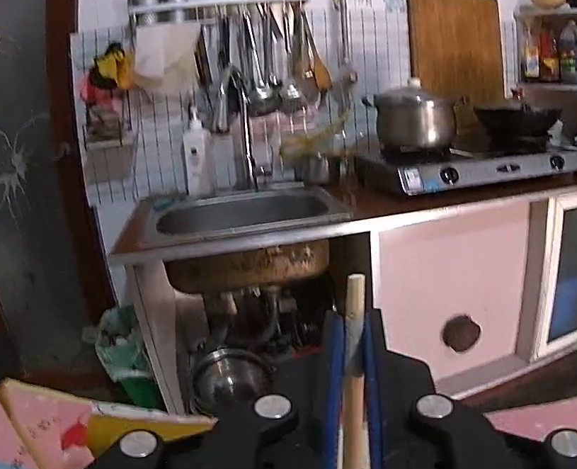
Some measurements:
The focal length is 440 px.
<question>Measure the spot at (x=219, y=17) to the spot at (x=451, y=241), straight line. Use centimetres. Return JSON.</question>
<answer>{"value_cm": 99.0}</answer>
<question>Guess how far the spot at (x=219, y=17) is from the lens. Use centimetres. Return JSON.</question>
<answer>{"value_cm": 126.5}</answer>
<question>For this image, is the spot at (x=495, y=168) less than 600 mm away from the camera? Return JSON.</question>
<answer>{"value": false}</answer>
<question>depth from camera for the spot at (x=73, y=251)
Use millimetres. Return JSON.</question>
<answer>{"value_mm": 1461}</answer>
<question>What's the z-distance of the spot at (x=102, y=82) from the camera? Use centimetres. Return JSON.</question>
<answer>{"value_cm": 113.6}</answer>
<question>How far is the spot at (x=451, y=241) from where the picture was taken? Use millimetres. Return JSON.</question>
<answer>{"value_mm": 1140}</answer>
